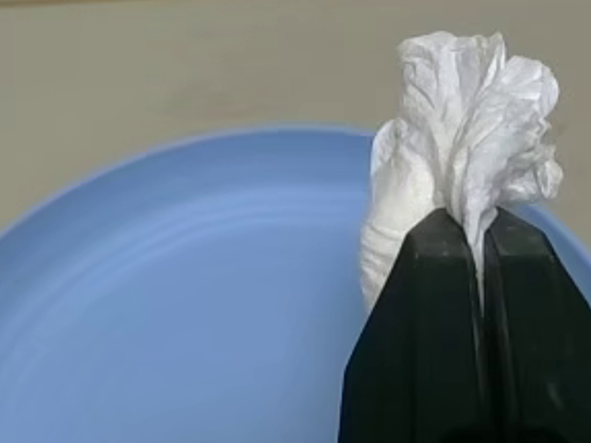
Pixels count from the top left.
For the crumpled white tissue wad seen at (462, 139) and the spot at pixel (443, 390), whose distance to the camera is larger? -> The crumpled white tissue wad seen at (462, 139).
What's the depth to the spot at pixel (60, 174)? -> 11.4 in.
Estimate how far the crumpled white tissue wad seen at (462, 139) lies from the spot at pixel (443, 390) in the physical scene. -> 2.0 in.
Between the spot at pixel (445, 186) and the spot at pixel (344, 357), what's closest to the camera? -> The spot at pixel (445, 186).
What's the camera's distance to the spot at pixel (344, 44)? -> 12.9 in.
